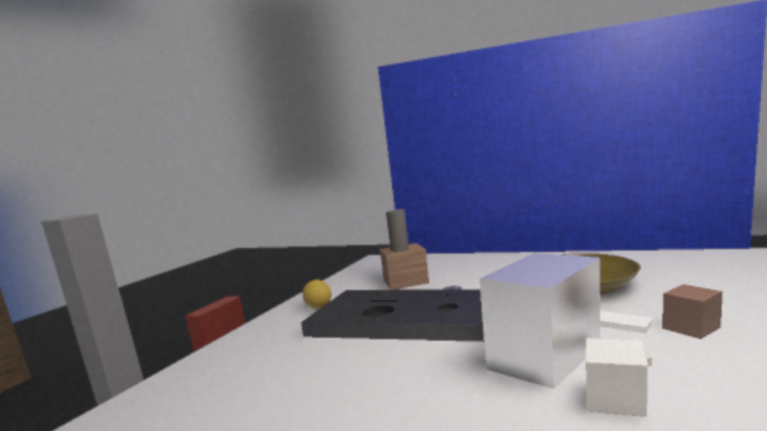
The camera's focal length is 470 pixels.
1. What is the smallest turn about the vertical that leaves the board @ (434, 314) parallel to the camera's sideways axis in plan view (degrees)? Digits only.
22
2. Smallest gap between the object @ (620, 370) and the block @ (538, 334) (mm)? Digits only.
19
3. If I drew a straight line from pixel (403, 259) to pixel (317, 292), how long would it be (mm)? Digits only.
138
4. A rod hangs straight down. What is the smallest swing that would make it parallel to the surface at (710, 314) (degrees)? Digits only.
0
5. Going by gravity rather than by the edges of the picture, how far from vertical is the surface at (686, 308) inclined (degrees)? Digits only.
0
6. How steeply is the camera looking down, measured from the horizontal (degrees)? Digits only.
8
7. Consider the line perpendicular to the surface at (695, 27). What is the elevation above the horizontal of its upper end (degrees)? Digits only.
0
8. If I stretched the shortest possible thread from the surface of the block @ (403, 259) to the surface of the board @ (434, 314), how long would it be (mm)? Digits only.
54
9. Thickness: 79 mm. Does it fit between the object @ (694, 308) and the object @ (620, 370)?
Yes.
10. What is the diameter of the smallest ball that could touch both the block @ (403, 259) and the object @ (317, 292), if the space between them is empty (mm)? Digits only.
90
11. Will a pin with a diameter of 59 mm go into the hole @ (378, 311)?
No.
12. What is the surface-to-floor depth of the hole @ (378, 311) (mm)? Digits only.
9
